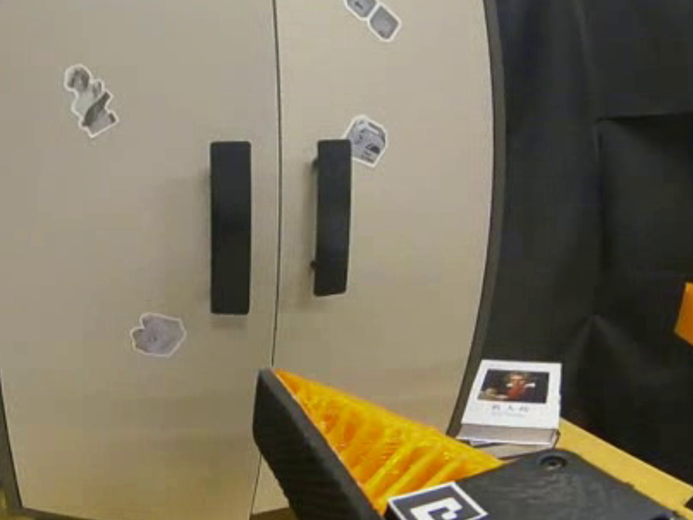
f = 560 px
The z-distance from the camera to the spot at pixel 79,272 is 38 cm.
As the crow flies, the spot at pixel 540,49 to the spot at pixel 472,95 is 73 cm.
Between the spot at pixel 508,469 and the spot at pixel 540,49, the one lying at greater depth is the spot at pixel 540,49.
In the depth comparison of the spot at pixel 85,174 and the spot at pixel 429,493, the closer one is the spot at pixel 429,493.
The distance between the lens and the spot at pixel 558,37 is 106 cm.
